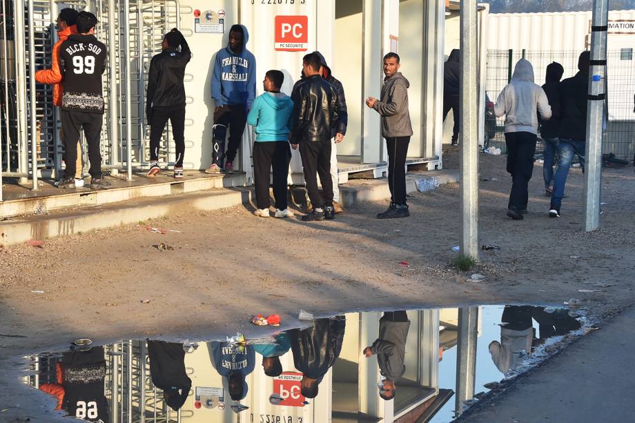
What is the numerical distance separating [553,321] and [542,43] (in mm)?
20589

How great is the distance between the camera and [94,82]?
10.0 metres

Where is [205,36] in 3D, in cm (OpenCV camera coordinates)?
(-152, -238, 1245)

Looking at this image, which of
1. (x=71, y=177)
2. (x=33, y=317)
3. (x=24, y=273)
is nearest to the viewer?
(x=33, y=317)

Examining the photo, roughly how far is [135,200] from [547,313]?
5.62 metres

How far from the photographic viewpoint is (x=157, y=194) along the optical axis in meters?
11.4

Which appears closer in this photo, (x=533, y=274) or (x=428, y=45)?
(x=533, y=274)

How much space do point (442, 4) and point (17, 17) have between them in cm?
825

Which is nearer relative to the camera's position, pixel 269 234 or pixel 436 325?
pixel 436 325

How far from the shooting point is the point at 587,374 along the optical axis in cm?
532

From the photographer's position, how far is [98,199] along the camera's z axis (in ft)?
34.1

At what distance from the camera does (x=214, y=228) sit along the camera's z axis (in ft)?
34.7

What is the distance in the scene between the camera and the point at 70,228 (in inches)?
366

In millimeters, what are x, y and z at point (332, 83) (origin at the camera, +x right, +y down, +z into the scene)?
(182, -1568, 11266)

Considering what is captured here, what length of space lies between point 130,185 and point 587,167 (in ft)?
17.5

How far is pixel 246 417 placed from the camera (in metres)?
4.86

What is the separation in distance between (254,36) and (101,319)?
6533 millimetres

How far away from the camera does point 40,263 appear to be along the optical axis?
8164mm

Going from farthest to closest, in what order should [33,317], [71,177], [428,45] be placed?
[428,45] > [71,177] > [33,317]

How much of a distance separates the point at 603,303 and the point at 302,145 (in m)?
4.90

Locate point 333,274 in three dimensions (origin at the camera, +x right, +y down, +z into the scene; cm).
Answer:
(14, 57, 828)

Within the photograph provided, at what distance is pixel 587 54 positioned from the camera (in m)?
11.4

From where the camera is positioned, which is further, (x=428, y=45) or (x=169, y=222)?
(x=428, y=45)
